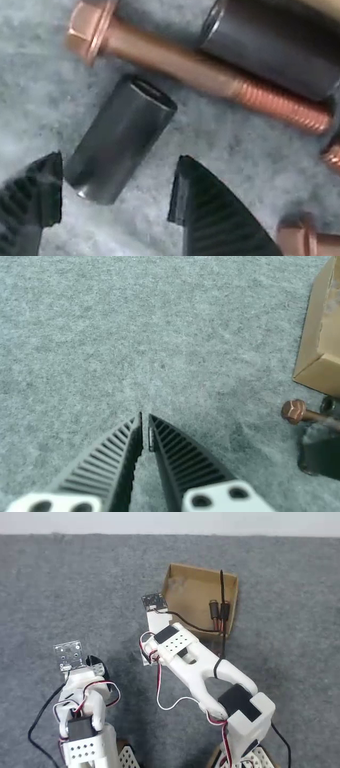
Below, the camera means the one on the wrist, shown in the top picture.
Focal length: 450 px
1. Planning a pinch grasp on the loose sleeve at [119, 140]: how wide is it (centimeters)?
1.7cm.
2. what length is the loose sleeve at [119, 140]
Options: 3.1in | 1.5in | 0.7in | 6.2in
1.5in
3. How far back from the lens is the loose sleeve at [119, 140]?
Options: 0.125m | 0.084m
0.125m
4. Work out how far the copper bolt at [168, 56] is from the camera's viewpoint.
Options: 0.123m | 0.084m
0.123m
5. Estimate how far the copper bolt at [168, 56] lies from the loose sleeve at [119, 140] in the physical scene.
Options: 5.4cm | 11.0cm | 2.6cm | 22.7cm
2.6cm
